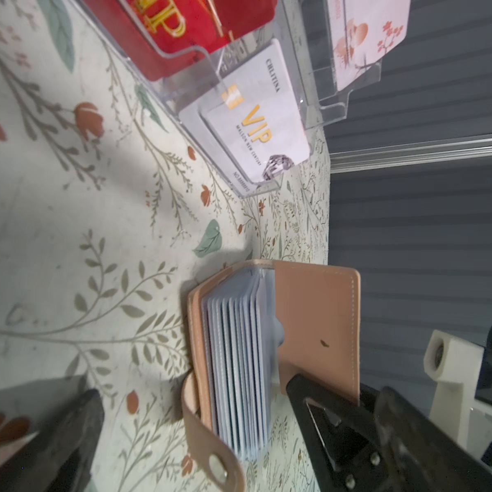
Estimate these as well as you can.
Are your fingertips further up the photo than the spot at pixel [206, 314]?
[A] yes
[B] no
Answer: B
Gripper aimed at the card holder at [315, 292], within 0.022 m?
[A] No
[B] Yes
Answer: A
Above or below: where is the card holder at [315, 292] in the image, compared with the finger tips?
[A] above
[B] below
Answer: A
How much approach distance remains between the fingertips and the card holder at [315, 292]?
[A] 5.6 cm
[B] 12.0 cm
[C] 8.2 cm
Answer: C
